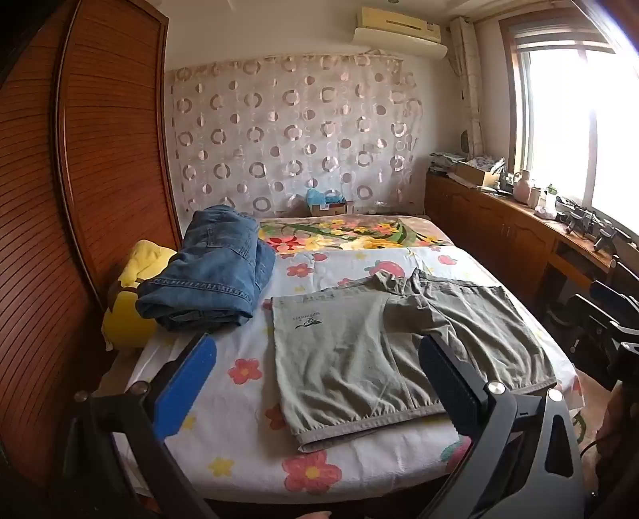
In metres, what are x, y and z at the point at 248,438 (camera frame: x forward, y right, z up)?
(0.199, -0.071, -0.178)

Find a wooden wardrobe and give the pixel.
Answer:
[80, 160]

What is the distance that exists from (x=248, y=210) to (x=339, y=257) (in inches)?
71.71

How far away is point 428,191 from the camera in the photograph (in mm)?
2160

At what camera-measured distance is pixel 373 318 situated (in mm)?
360

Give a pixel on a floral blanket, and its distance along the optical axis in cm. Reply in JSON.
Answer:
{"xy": [352, 234], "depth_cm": 136.7}

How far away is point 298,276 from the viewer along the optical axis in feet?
1.564

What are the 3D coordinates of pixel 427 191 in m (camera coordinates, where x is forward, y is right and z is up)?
(2.172, 1.091, 0.731)

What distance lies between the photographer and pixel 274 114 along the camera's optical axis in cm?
175.9

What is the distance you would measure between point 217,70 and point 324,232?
172.7 centimetres

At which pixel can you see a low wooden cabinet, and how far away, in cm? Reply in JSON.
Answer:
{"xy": [519, 232], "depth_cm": 111.1}

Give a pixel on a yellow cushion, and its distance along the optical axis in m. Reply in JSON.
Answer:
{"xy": [128, 304], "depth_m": 0.475}

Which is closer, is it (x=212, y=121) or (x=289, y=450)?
(x=289, y=450)

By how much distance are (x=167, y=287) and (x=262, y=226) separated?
1209 mm

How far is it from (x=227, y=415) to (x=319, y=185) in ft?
6.895

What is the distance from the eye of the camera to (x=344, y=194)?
85.49 inches

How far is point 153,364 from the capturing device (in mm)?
271

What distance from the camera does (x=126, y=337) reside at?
463 millimetres

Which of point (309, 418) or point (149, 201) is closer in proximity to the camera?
point (309, 418)

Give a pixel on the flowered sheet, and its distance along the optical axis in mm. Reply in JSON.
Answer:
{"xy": [240, 399], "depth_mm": 242}

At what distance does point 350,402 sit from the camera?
23.5cm

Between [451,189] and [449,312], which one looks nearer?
[449,312]
